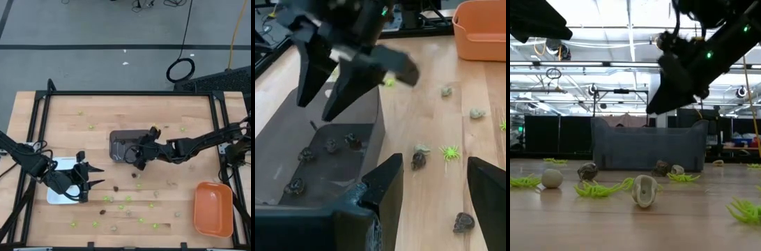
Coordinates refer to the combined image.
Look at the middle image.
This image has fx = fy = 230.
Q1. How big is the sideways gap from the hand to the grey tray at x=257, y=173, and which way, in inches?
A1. Left: 7.9 in.

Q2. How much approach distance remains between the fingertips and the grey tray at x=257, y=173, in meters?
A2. 0.141 m.

